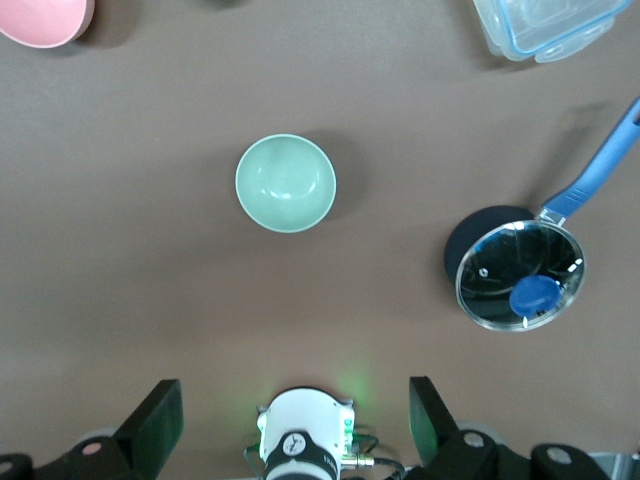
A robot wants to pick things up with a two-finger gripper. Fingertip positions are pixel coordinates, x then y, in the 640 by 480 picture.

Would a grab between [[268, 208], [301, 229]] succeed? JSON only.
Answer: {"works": false, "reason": "slips"}

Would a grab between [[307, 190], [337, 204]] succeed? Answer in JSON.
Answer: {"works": true}

